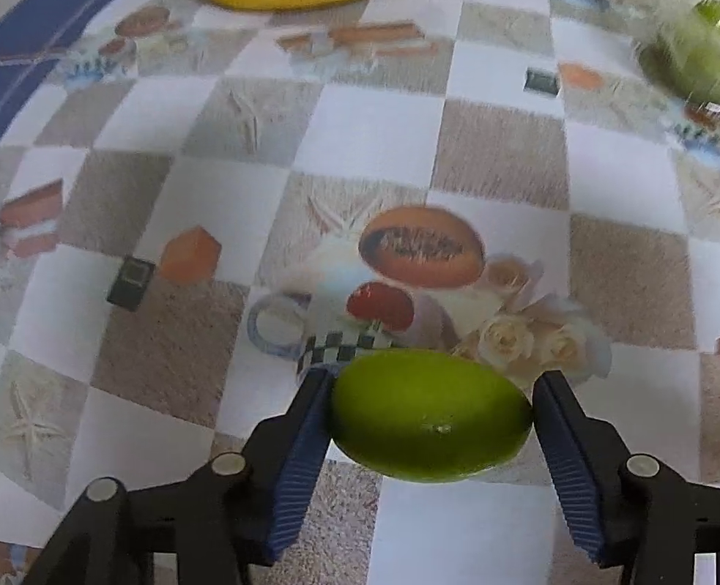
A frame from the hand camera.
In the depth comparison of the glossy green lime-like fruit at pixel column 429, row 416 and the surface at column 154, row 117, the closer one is the glossy green lime-like fruit at pixel column 429, row 416.
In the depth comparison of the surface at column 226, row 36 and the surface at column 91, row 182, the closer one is the surface at column 91, row 182.
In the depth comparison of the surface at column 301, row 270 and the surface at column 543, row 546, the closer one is the surface at column 543, row 546.
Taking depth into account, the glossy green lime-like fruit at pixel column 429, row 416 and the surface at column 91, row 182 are 22.4 centimeters apart.
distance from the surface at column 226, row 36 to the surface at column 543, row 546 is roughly 33.7 centimeters
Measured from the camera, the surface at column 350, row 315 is 18.1 centimeters away.
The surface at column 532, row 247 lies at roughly 18.7 centimeters from the camera.
